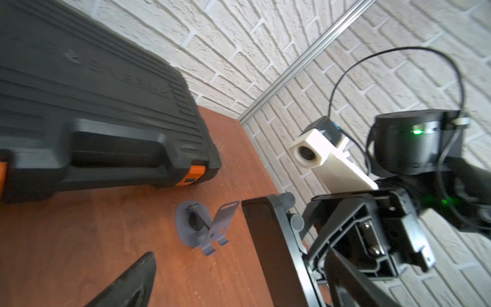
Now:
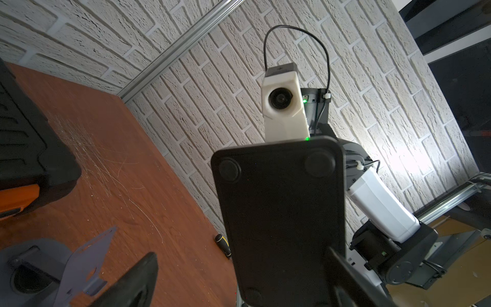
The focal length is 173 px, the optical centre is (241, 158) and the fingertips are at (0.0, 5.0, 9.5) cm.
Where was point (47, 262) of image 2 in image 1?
[203, 214]
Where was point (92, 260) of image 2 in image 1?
[226, 219]
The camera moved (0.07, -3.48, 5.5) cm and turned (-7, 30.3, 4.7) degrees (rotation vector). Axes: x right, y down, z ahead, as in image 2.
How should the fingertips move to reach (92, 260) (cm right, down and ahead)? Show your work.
In image 1: (226, 219)
Lens distortion: small
Corrected for the turn = (226, 219) rotated by (7, -30.3, -4.7) degrees = (127, 211)
Shift in y = 211 - 260 = -49 px
Pixels from centre = 211 - 158 = 53 px
Depth = (focal length × move down - pixels from centre × move ahead) / shift = (173 × (-3.48) - 53 × 5.5) / (-49) = (-602.04 - 291.5) / (-49) = -893.54 / (-49) = 18.2 cm
Right of the camera ≈ -15.8 cm
Down from the camera ≈ 10.1 cm
Offset = (right, down, depth) - fingertips = (-15.8, 10.1, 18.2) - (0.0, 5.0, 9.5) = (-15.8, 5.1, 8.7) cm
If I closed now, would that point be between the fingertips? no
